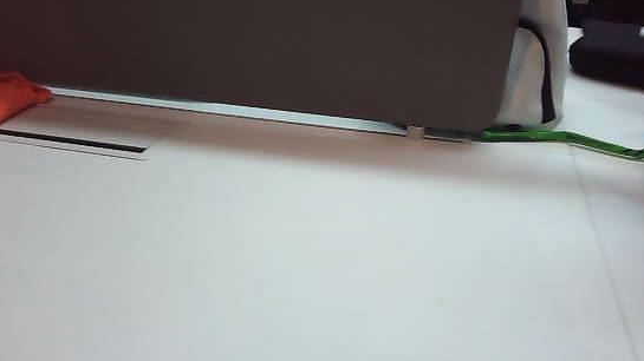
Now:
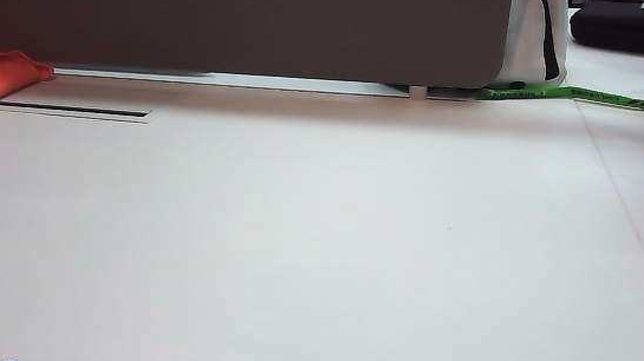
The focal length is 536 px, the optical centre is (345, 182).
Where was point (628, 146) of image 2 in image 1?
[619, 205]
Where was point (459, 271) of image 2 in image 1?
[449, 354]
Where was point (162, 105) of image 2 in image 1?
[161, 138]
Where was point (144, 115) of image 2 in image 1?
[143, 150]
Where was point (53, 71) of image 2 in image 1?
[51, 92]
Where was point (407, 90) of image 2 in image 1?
[404, 128]
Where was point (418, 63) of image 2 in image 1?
[417, 105]
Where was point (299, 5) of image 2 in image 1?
[300, 43]
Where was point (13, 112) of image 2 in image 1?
[10, 142]
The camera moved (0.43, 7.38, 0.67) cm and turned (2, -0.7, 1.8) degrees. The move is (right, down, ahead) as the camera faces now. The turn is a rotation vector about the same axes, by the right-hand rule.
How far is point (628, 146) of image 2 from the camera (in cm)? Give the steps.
Match in image 1: (619, 205)
Lens distortion: small
With the camera's turn undone = (619, 205) rotated by (-2, 0.7, -1.8) degrees = (629, 215)
Disparity in y = 215 − 146 = 69 px
Pixels from centre = 215 − 182 = 33 px
Depth = (focal length × move down − pixels from centre × move ahead) / disparity = (536 × 7.38 − 33 × 0.67) / 69 = (3955.68 − 22.11) / 69 = 3933.57 / 69 = 57.0 cm
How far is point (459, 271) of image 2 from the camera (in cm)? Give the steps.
Match in image 1: (449, 354)
Lens distortion: small
With the camera's turn undone = (449, 354) rotated by (-2, 0.7, -1.8) degrees = (463, 372)
Disparity in y = 372 − 271 = 101 px
Pixels from centre = 372 − 182 = 190 px
Depth = (focal length × move down − pixels from centre × move ahead) / disparity = (536 × 7.38 − 190 × 0.67) / 101 = (3955.68 − 127.3) / 101 = 3828.38 / 101 = 37.9 cm
